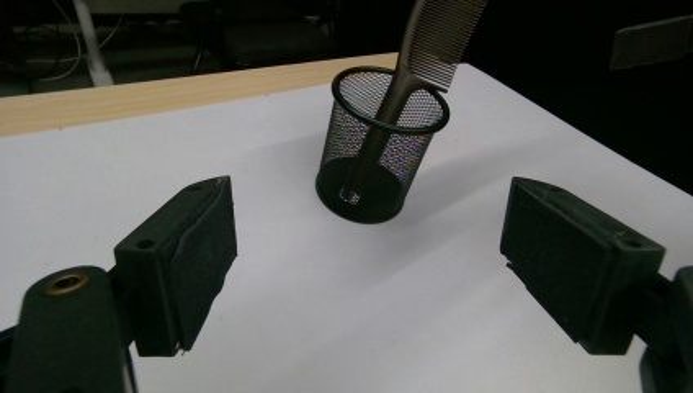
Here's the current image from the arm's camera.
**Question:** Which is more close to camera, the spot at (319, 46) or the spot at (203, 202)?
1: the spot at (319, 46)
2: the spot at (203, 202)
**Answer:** 2

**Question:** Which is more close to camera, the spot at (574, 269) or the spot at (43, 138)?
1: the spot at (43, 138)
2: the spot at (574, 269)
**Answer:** 2

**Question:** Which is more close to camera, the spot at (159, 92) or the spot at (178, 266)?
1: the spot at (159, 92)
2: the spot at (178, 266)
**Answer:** 2

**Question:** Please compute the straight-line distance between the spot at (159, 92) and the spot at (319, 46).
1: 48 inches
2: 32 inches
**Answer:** 2

